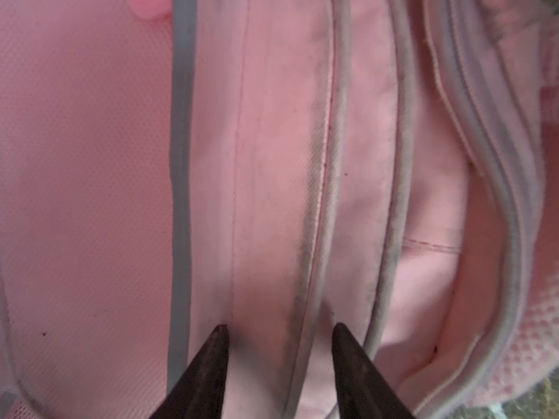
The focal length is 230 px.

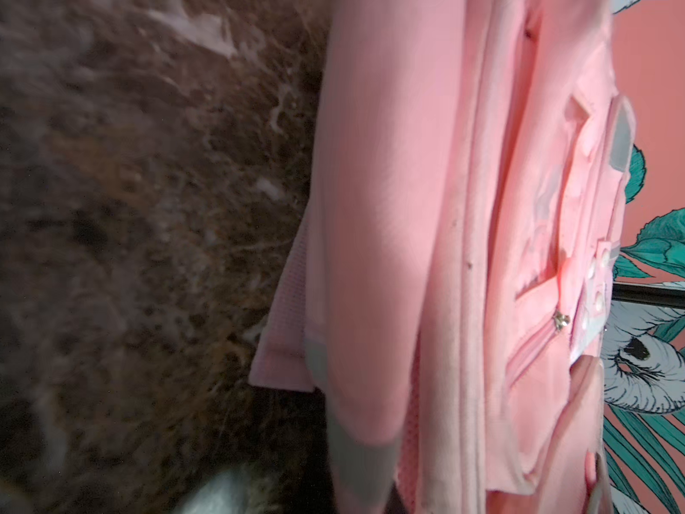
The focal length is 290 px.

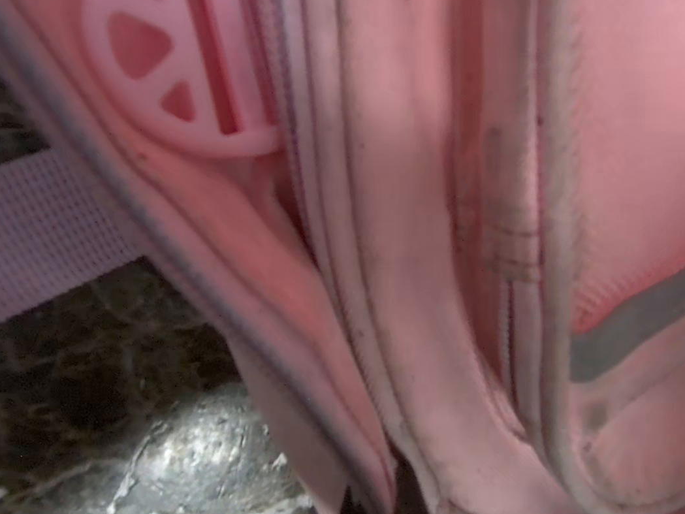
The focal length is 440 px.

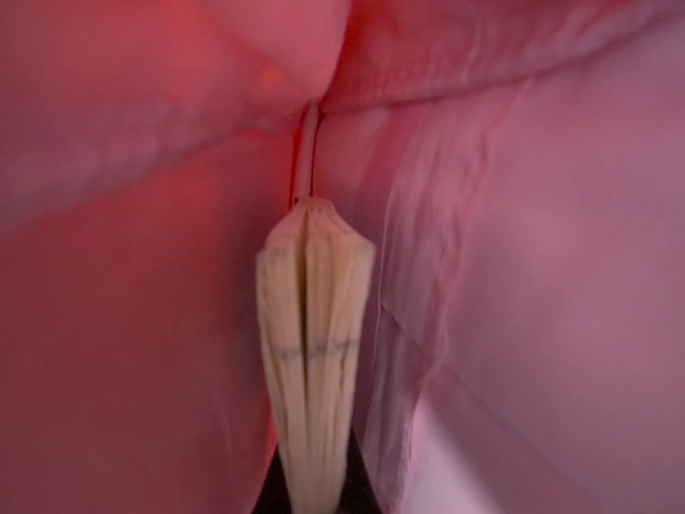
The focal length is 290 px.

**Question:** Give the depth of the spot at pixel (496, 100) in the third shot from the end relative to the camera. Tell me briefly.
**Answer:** About 2.3 inches.

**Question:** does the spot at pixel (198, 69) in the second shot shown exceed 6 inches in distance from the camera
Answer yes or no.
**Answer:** No

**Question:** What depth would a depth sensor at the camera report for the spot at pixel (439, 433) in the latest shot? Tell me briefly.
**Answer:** 3.9 inches.

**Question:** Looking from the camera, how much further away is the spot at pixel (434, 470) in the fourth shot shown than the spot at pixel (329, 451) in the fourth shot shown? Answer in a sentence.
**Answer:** I'd say 1.6 inches.

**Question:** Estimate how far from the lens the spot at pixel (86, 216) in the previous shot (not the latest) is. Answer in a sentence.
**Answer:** That's 3.8 inches.

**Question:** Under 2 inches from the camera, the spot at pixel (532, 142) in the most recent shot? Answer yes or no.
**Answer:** No

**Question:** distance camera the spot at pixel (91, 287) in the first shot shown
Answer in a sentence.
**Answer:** Its depth is about 4.2 inches.

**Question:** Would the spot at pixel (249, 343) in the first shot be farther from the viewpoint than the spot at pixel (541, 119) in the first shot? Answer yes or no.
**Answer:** Yes

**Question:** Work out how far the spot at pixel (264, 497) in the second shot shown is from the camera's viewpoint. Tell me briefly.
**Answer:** Close to 3.8 inches.

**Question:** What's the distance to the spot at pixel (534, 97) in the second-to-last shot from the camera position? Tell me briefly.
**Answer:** Around 2.4 inches.

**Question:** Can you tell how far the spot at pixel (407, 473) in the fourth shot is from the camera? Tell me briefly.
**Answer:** Around 4.3 inches.

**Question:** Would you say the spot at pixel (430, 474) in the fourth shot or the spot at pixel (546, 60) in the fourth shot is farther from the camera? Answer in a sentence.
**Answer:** The spot at pixel (430, 474) in the fourth shot is deeper.

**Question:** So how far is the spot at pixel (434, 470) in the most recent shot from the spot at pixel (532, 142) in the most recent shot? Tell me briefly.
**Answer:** Around 3.9 inches, point to point.

